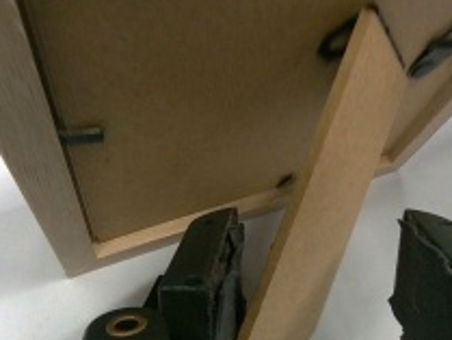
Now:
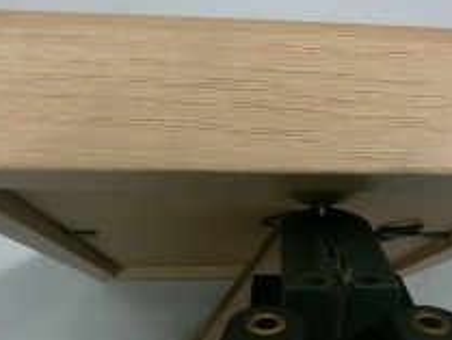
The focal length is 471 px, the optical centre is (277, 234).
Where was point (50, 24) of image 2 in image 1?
out of view
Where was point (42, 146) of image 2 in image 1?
out of view
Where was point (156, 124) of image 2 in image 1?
out of view
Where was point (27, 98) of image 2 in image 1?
out of view
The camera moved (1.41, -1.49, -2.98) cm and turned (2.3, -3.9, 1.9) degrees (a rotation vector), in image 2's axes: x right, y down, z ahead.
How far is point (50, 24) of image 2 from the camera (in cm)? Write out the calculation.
Match in image 1: out of view, so can't triangulate
Depth by eye ≈ 6.8 cm
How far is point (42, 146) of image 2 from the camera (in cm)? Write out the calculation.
Match in image 1: out of view, so can't triangulate
Depth by eye ≈ 6.4 cm
